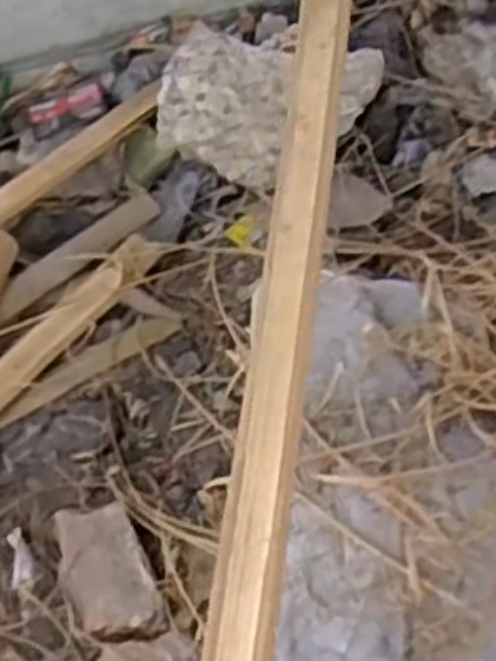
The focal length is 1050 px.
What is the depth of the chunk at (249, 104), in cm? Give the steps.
Edges: (158, 91), (378, 91)
Physical size ≈ 23.3 cm
Size in pixels = 378 − 158 = 220 px
Depth = focal length × physical size / size in pixels = 1050 × 23.3 / 220 = 111.2 cm
